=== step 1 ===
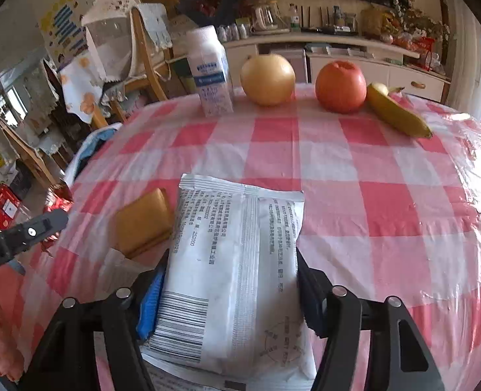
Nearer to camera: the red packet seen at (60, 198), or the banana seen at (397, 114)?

the red packet

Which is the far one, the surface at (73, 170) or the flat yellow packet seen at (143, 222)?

the surface at (73, 170)

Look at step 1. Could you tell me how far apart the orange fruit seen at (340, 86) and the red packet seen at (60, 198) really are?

0.321m

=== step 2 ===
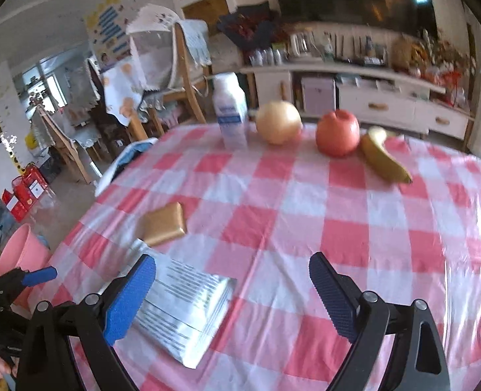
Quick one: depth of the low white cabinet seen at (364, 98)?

0.989m

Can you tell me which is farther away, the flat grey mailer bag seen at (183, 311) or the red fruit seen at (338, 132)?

the red fruit

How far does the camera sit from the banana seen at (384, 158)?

0.234m

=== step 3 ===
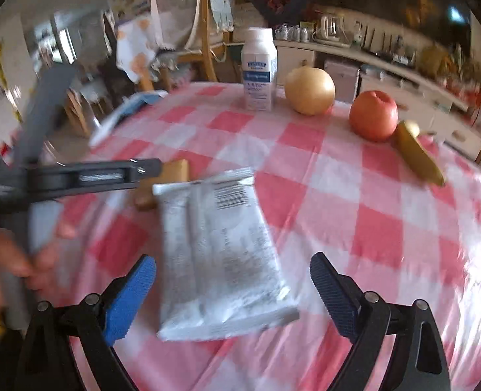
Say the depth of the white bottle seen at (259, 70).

0.253m

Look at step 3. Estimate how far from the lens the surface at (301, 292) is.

0.131m

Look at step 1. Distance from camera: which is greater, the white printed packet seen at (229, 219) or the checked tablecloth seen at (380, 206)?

the checked tablecloth

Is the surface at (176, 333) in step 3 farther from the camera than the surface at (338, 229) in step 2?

no

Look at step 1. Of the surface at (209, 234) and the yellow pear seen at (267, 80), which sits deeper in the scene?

the yellow pear seen at (267, 80)

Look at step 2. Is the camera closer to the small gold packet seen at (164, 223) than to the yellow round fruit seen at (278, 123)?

yes

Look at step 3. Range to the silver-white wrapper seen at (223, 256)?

0.131m

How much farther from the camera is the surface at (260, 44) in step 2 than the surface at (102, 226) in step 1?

0.908m

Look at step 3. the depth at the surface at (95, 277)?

0.144m

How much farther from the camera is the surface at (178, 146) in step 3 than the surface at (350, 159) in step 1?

0.080m

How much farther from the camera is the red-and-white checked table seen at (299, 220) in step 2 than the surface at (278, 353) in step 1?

0.157m

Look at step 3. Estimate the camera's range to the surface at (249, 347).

0.109m

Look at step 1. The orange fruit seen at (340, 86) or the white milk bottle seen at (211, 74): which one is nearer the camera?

the orange fruit

